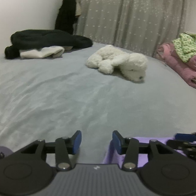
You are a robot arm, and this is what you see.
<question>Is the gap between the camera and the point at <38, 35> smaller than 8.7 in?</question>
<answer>No</answer>
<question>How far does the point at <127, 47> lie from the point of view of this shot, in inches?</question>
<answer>79.6</answer>
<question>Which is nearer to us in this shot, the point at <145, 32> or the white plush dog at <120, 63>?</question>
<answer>white plush dog at <120, 63></answer>
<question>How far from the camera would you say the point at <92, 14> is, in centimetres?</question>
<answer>178.8</answer>
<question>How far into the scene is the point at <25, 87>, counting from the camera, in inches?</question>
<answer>10.9</answer>
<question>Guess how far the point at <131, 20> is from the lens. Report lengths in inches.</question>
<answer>67.5</answer>
